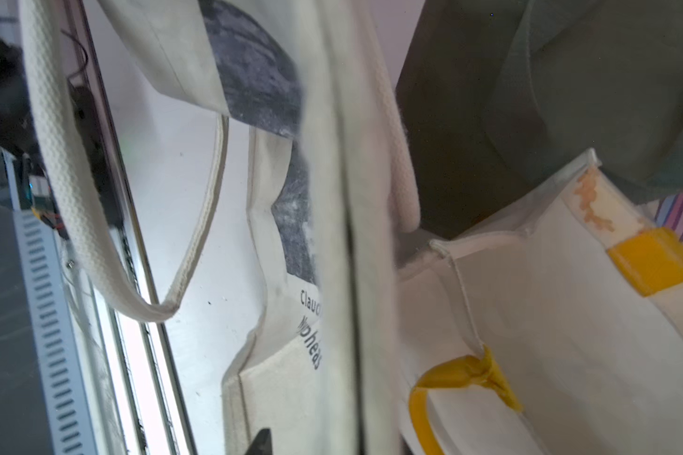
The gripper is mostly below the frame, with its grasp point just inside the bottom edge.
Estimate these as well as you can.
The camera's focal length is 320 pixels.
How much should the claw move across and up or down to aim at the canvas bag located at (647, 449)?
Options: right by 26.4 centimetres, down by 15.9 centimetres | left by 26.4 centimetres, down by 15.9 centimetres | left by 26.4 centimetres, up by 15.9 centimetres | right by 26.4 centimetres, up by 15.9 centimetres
right by 26.4 centimetres, down by 15.9 centimetres
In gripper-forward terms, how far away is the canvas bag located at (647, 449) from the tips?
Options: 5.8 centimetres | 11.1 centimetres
11.1 centimetres
